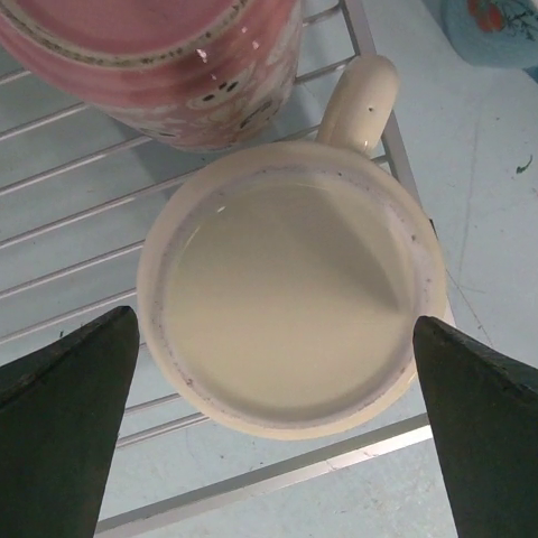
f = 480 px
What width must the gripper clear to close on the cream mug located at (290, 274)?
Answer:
I'd say 99 mm.
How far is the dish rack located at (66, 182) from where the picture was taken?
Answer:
The camera is 272 mm from the dish rack located at (66, 182).
